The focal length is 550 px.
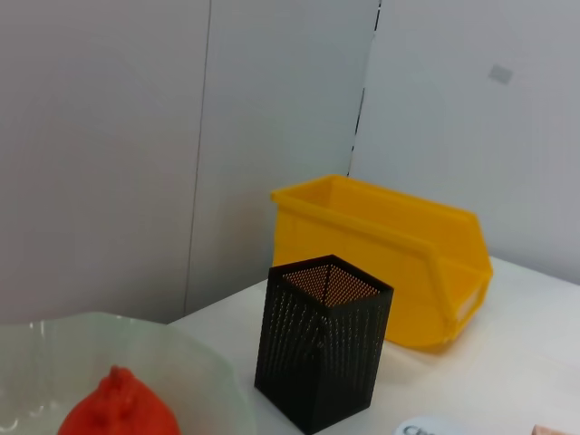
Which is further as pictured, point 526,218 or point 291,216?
point 526,218

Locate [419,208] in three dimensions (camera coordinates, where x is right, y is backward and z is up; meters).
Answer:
(0.153, -0.627, 0.012)

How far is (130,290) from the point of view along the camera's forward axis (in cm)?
55.4

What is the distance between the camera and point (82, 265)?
493mm

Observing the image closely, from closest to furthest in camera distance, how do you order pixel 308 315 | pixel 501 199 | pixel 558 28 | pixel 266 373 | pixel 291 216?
1. pixel 308 315
2. pixel 266 373
3. pixel 291 216
4. pixel 558 28
5. pixel 501 199

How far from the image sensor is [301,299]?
0.402m

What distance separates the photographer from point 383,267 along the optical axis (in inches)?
21.00

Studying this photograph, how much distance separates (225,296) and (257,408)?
0.271 m

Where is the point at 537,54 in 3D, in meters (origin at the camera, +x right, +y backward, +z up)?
(0.346, -0.760, 0.225)

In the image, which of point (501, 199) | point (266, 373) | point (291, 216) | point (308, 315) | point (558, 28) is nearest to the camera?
point (308, 315)

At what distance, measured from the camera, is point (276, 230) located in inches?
23.45

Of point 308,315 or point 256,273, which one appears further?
point 256,273

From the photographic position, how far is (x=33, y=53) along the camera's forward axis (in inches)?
15.63

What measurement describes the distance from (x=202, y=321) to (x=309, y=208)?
15.5 cm

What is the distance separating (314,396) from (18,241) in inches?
10.10

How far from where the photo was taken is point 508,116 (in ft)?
2.614

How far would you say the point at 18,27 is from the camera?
0.383 m

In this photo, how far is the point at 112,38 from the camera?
44.9 cm

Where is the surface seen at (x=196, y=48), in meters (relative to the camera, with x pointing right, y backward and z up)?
(-0.084, -0.532, 0.164)

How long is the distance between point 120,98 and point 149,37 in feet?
0.195

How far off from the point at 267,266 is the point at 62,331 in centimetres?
38.8

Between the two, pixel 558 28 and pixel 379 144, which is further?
pixel 379 144

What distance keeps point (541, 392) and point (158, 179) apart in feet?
1.349
